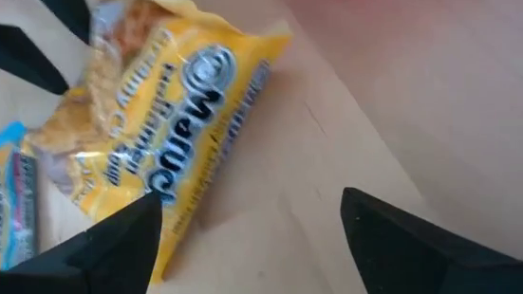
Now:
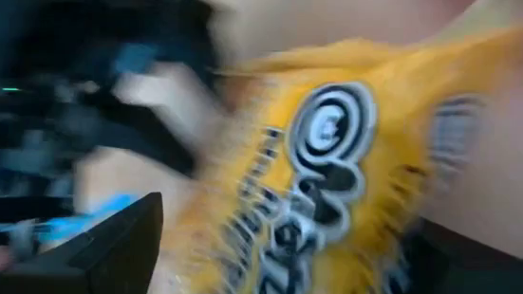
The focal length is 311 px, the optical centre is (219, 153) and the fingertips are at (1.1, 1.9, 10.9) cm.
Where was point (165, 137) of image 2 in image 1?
[39, 57]
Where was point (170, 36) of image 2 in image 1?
out of view
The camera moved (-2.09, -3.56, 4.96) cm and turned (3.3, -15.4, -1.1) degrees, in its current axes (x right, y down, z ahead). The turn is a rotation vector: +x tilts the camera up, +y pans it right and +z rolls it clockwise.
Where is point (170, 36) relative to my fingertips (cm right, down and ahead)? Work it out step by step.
Match in image 1: out of view, so can't triangulate
Estimated depth ≈ 14.7 cm
Right of the camera = (x − centre x) × depth ÷ focal length = (170 − 219) × 14.7 ÷ 311 = -2.3 cm
Down from the camera = (y − centre y) × depth ÷ focal length = (36 − 153) × 14.7 ÷ 311 = -5.5 cm
Offset = (right, down, depth) − fingertips = (-2.3, -5.5, 14.7) − (1.1, 1.9, 10.9) = (-3.4, -7.4, 3.8) cm
Is that point where the fingertips would close? no
